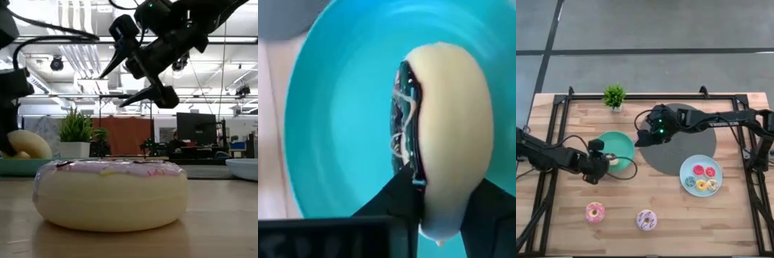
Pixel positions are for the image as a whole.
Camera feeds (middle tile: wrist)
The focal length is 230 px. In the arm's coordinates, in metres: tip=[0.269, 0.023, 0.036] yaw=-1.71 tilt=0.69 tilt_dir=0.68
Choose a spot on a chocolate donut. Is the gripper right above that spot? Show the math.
Chocolate donut: at (445, 136)
Where the gripper would land: (469, 168)
Gap right in the picture ≈ 0.018 m, after correcting for the viewing angle (in raw pixels, the point is left of the landing spot)
Gap up in the picture ≈ 0.014 m
Picture right, in the arm's axes = (cos(yaw), sin(yaw)) = (cos(-1.71), sin(-1.71)) = (-0.139, -0.990)
Picture up, in the arm's axes = (-sin(yaw), cos(yaw)) = (0.990, -0.139)
Move = gap right × picture right + gap up × picture up = 0.018 × (-0.139, -0.990) + 0.014 × (0.990, -0.139) = (0.011, -0.020) m
New position = tip + move = (0.269, 0.023) + (0.011, -0.020) = (0.280, 0.003) m
Distance to move = √(0.011² + (-0.020)²) = 0.023 m
Lined up (within 0.02 m)? 0.023 ≥ 0.02, so no
